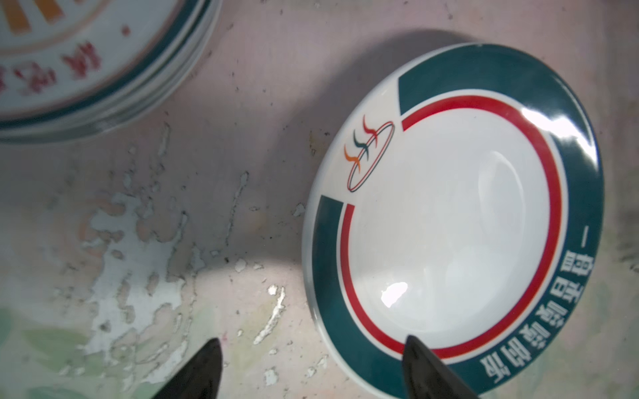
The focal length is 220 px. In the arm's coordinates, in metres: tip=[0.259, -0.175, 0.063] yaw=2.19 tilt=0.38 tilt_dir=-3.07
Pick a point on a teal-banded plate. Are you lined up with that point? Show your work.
Teal-banded plate: at (449, 224)
Spot straight below the gripper: (291, 288)
Gap right in the image ~ 0.106 m
Gap up in the image ~ 0.037 m
Image right, in the arm's axes = (cos(yaw), sin(yaw)) = (cos(2.19), sin(2.19)) = (-0.580, 0.814)
Image up, in the arm's axes = (-sin(yaw), cos(yaw)) = (-0.814, -0.580)
Move = gap right * image right + gap up * image up = 0.106 * (-0.580, 0.814) + 0.037 * (-0.814, -0.580) = (-0.092, 0.065) m
Goal = tip + move = (0.259, -0.175) + (-0.092, 0.065) = (0.167, -0.110) m
Distance to move = sqrt((-0.092)**2 + 0.065**2) = 0.113 m
Lined up (within 0.02 m)? 0.113 >= 0.02, so no
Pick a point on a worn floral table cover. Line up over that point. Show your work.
Worn floral table cover: at (138, 207)
Spot straight below the gripper: (291, 288)
Gap right in the image ~ -0.084 m
Gap up in the image ~ 0.053 m
Image right, in the arm's axes = (cos(yaw), sin(yaw)) = (cos(2.19), sin(2.19)) = (-0.580, 0.814)
Image up, in the arm's axes = (-sin(yaw), cos(yaw)) = (-0.814, -0.580)
Move = gap right * image right + gap up * image up = -0.084 * (-0.580, 0.814) + 0.053 * (-0.814, -0.580) = (0.006, -0.099) m
Goal = tip + move = (0.259, -0.175) + (0.006, -0.099) = (0.265, -0.274) m
Distance to move = sqrt(0.006**2 + (-0.099)**2) = 0.099 m
Already lined up (within 0.02 m)? 0.099 >= 0.02, so no
